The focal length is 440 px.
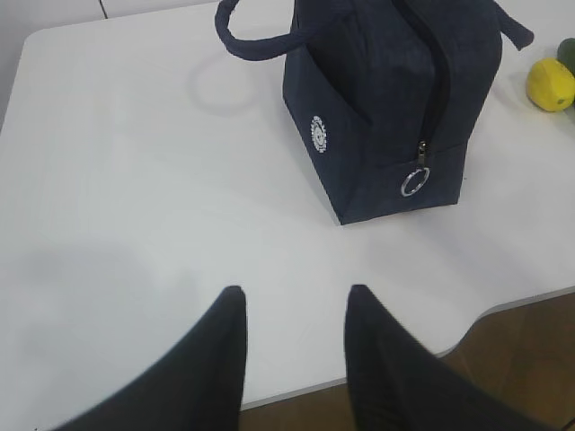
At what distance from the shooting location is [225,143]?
1.615 feet

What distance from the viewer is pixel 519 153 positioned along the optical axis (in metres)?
0.472

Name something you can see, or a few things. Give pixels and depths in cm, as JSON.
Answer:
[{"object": "lunch bag", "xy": [386, 100], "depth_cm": 30.9}]

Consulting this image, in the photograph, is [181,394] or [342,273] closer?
[181,394]

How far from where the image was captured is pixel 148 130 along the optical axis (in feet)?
1.665

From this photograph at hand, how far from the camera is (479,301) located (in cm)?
36.9

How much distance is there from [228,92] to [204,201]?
0.566 ft

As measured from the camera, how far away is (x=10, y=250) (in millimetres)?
412

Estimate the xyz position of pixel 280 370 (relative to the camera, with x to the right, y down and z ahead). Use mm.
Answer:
(-5, 129, 338)

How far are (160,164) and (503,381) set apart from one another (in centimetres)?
37.9

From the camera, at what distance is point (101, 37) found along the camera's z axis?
2.064 ft

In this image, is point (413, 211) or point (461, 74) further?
point (413, 211)

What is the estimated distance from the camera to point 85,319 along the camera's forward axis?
1.208ft

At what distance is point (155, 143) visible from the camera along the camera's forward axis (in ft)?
1.624

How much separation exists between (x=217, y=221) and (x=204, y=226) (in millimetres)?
14

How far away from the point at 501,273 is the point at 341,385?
0.561 ft

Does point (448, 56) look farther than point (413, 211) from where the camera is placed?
No

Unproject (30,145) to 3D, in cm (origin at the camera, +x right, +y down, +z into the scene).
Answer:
(-28.6, -6.1, 49.7)
